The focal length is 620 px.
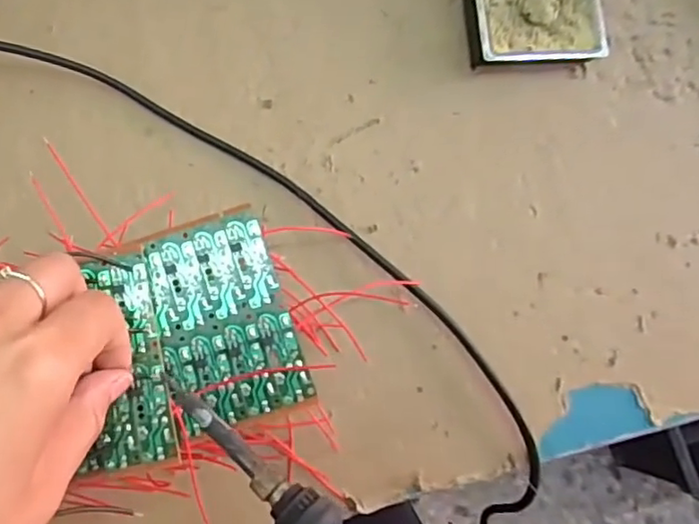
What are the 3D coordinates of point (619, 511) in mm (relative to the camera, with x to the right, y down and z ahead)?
(421, 407, 1184)

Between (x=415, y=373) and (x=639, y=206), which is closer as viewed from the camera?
(x=415, y=373)

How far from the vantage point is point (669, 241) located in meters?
0.393

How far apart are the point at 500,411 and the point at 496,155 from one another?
0.459 ft

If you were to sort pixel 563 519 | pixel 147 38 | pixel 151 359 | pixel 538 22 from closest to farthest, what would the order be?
1. pixel 151 359
2. pixel 147 38
3. pixel 538 22
4. pixel 563 519

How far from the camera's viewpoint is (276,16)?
35.6cm

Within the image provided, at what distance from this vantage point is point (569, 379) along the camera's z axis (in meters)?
0.368

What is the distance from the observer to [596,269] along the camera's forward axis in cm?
38.1

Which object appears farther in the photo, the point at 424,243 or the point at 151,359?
the point at 424,243

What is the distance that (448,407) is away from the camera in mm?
351

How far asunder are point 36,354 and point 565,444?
28.6 cm

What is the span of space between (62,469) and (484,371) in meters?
0.226

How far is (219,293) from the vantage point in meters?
0.281

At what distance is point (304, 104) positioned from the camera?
35.4 cm

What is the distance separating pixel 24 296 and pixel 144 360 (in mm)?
84

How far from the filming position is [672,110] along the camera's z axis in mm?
407

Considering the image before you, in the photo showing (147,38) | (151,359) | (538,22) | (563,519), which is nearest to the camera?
(151,359)

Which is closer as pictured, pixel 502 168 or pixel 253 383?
pixel 253 383

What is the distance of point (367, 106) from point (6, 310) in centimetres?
24.6

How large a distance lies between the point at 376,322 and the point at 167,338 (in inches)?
4.80

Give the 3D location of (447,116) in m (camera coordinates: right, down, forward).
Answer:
(0.052, -0.084, 0.375)

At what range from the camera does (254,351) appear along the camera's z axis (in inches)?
11.05

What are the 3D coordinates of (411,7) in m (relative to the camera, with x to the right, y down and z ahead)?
(0.033, -0.152, 0.380)
